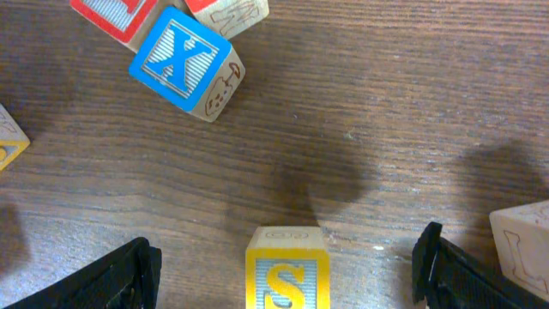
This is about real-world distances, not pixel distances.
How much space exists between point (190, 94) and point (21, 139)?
0.334 feet

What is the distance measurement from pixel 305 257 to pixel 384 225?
0.161 feet

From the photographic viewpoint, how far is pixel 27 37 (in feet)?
0.482

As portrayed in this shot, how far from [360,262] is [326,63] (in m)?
0.095

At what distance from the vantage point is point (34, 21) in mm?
147

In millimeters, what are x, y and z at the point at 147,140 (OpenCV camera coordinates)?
(-63, -7, 140)

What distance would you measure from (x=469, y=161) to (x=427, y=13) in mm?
72

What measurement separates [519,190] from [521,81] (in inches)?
1.94

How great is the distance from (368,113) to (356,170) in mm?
27

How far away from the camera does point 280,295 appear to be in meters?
0.101

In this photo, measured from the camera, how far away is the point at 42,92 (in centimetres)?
14.6

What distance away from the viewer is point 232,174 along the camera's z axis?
135 millimetres

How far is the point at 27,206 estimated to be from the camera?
5.67 inches

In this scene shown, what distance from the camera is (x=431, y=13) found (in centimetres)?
13.0

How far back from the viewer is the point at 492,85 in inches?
4.96

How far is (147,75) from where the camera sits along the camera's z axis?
0.106 meters

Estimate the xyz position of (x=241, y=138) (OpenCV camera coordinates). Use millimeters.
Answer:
(-15, -7, 135)

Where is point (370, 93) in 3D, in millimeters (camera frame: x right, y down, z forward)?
(46, -29, 131)
